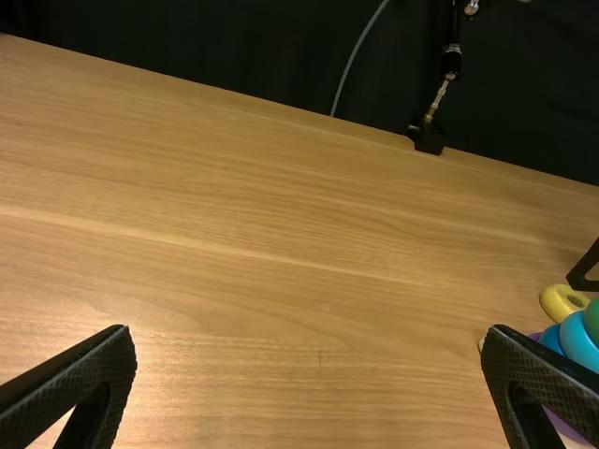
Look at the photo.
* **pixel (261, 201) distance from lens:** 37 centimetres
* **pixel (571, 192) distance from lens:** 64 centimetres
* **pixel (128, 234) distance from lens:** 29 centimetres
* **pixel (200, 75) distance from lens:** 63 centimetres
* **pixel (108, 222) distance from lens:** 30 centimetres
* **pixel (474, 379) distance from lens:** 27 centimetres
